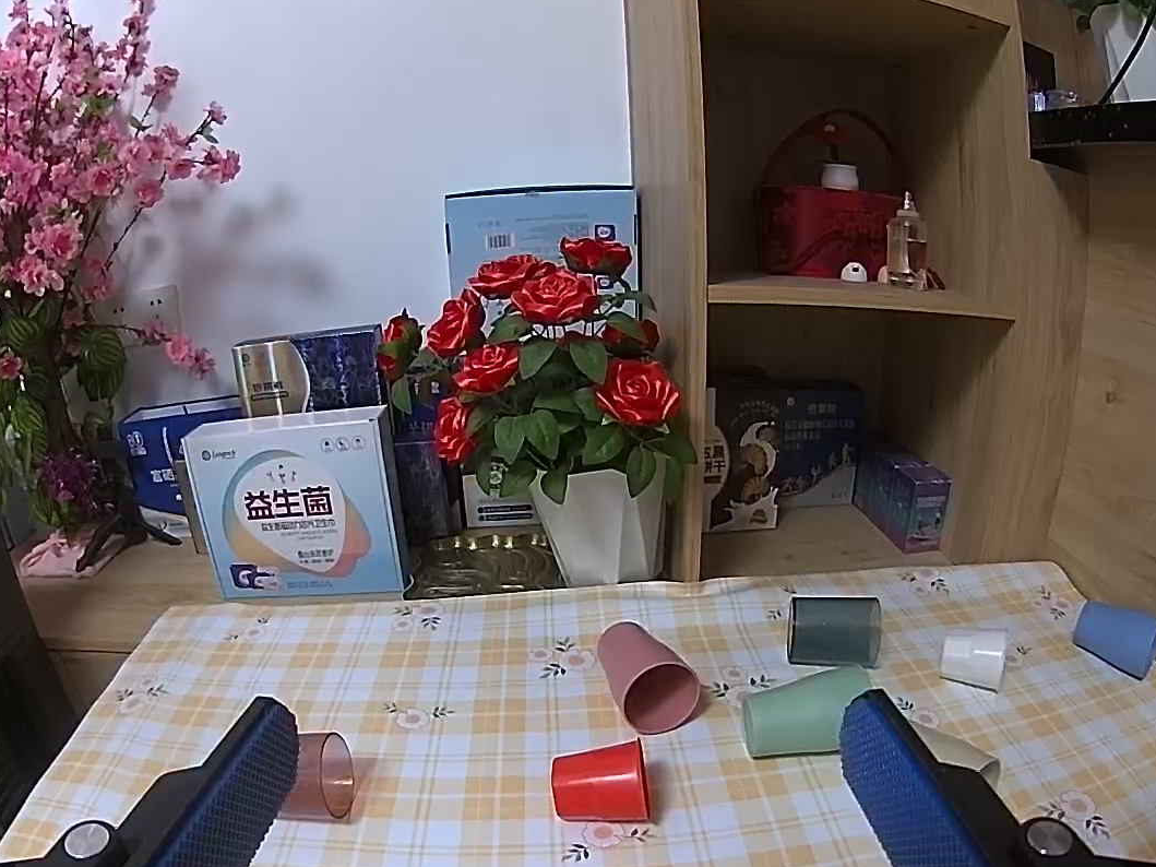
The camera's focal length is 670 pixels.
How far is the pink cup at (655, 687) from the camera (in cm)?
62.5
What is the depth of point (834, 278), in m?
0.83
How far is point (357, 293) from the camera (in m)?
0.99
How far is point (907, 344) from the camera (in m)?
0.94
